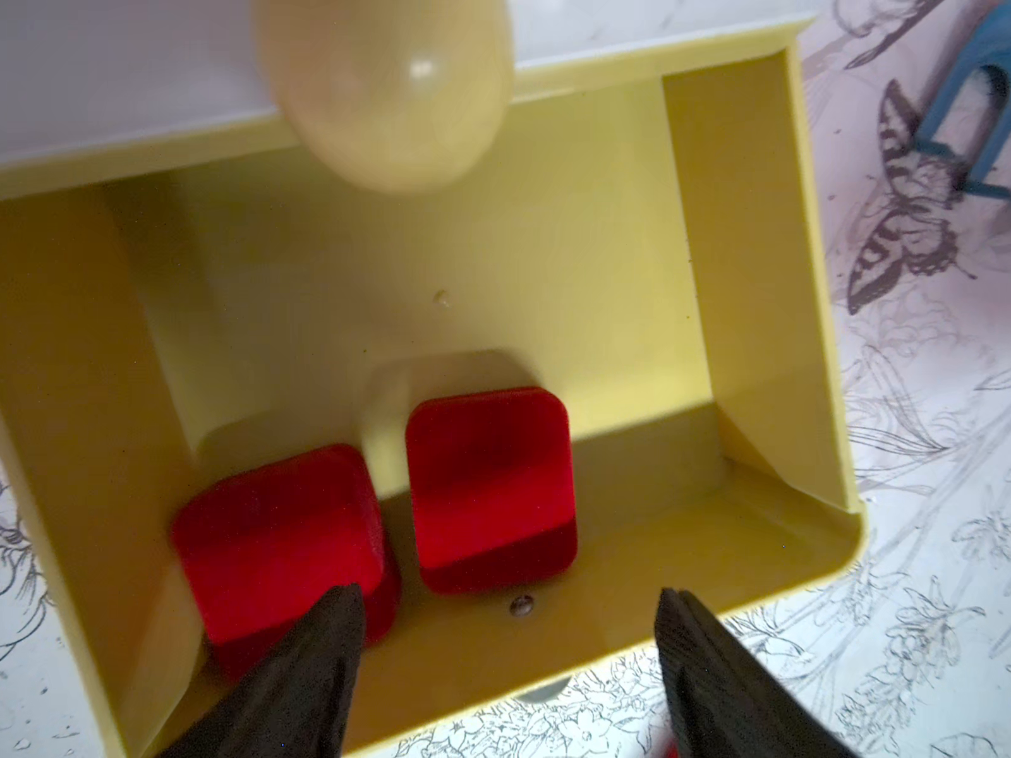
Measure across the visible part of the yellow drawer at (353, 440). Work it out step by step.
Real span ≈ 19.3 cm
Edges: (20, 504), (833, 349)
Span in pixels = √((833 − 20)² + (504 − 349)²) = 828 px
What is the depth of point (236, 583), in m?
0.124
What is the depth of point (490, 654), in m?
0.120
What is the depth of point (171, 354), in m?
0.137
